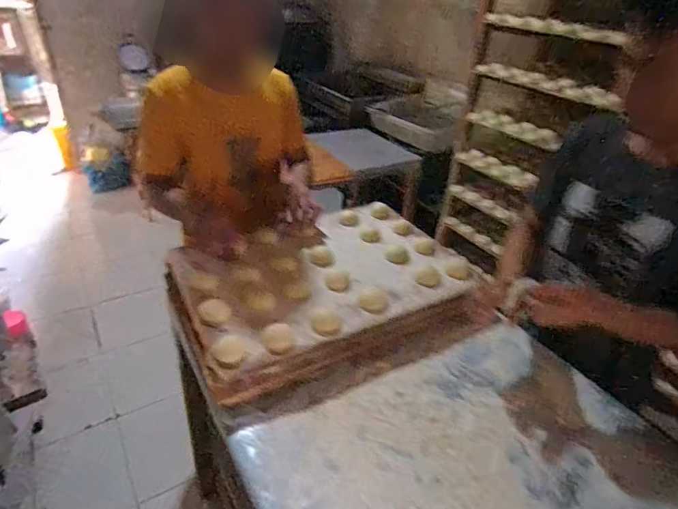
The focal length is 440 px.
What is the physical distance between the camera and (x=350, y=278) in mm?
932

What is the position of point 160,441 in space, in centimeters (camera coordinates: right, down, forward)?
(-63.7, 66.8, 158.2)

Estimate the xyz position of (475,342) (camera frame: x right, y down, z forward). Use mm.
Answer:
(270, 173, 875)

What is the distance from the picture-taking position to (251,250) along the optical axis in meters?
1.065

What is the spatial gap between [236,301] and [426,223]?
5.887 feet

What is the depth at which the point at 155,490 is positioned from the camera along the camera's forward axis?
152.3 cm

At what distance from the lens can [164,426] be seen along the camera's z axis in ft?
5.328

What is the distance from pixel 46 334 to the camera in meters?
2.056

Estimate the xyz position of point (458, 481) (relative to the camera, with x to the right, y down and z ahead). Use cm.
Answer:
(17.5, 33.2, 64.8)

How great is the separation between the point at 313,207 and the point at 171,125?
17.13 inches

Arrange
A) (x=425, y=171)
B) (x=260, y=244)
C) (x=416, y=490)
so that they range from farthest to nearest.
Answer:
(x=425, y=171)
(x=260, y=244)
(x=416, y=490)

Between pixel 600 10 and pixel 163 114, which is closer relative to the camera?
pixel 163 114

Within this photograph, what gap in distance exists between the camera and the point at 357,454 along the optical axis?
679mm

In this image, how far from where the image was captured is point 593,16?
5.651 feet

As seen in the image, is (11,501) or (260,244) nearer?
(260,244)

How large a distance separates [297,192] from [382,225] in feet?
0.781

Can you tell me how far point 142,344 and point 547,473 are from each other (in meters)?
1.918

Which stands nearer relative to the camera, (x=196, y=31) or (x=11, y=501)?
(x=196, y=31)

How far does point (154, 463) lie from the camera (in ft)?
5.089

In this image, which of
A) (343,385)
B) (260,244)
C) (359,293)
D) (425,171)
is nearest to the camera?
(343,385)

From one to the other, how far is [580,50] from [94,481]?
241.5 cm

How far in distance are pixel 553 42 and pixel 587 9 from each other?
0.179 m

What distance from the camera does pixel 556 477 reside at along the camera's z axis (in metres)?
0.662
